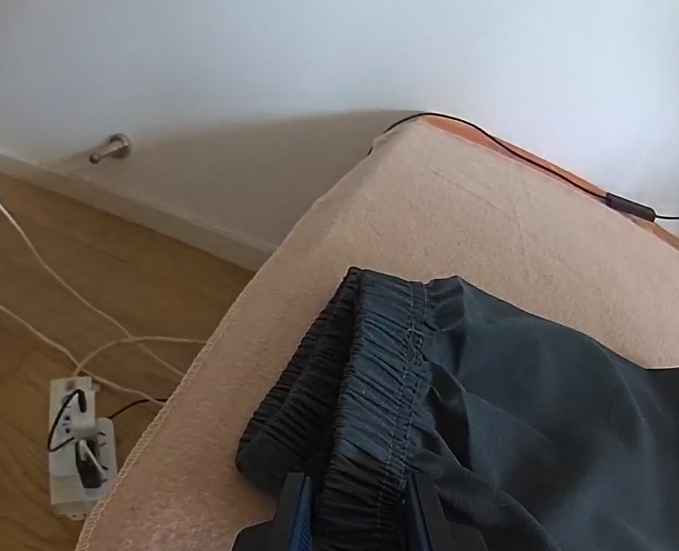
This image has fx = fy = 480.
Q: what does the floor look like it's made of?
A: wood or wood-look laminate
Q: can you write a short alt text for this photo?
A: a dark garment with a gathered elastic waistband lies on a pink cloth-covered surface, with a power strip on the floor nearby.
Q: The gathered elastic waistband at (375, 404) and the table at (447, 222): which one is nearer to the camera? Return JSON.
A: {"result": "gathered elastic waistband"}
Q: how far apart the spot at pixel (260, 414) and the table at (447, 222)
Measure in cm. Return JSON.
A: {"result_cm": 19.6}
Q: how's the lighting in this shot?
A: it's soft and fairly dim, with the wall brighter toward the upper right and a shadow beside the covered surface.
